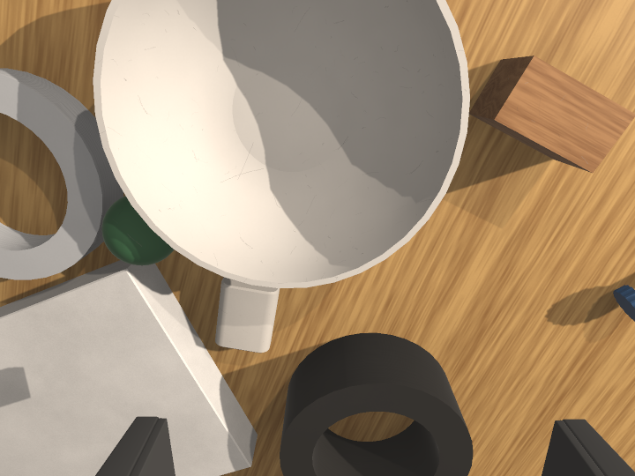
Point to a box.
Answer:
(110, 377)

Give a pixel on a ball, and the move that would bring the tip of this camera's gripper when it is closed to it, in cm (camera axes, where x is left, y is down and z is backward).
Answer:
(131, 236), offset (10.3, -5.3, -10.3)

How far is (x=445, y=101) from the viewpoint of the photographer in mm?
177

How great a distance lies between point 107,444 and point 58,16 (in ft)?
0.85

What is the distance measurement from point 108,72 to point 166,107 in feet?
0.11

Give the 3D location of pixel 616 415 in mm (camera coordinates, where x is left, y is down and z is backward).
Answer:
(-212, 126, -289)

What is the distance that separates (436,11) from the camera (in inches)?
6.17

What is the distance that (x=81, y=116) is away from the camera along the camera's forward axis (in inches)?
8.30

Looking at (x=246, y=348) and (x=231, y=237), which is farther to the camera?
(x=246, y=348)

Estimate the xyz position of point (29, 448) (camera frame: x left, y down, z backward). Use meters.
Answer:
(0.194, 0.141, -0.273)

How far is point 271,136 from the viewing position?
219 millimetres

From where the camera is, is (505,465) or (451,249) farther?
(505,465)

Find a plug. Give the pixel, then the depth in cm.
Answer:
(246, 316), 24.3 cm

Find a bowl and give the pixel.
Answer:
[282,128]

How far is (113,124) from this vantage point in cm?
17.6

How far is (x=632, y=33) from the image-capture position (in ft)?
0.66

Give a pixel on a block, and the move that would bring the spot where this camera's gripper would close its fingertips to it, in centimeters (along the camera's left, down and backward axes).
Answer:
[551, 112], offset (-9.4, -10.9, -8.1)

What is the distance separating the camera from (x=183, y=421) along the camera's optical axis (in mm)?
262

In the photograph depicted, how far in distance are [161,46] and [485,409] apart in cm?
30.1

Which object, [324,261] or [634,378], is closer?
[324,261]

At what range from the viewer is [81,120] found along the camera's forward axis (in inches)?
8.24

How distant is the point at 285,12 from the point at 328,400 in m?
0.20
